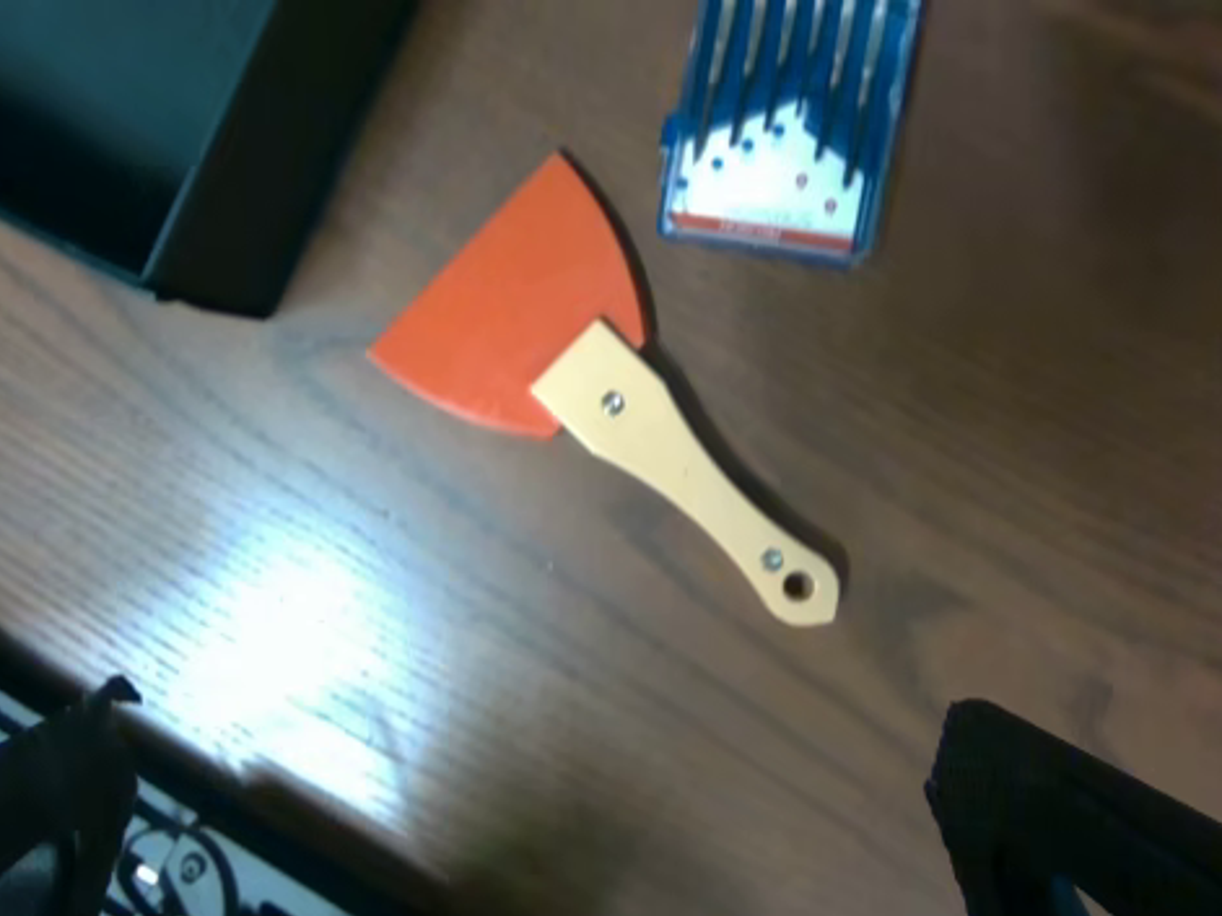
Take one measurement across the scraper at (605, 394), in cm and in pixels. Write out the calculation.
Physical size ~ 17.8 cm
Opposite edges: (464, 253), (829, 618)
Apparent size = sqrt((829 - 464)**2 + (618 - 253)**2) = 516 px
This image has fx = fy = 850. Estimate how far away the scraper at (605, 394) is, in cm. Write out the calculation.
Distance = focal length * physical size / apparent size = 850 * 17.8 / 516 = 29.3 cm
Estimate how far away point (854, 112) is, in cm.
28.4
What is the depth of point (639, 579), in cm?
30.6
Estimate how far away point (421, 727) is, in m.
0.32
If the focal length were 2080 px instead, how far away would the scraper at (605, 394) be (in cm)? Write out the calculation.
Distance = focal length * physical size / apparent size = 2080 * 17.8 / 516 = 71.8 cm
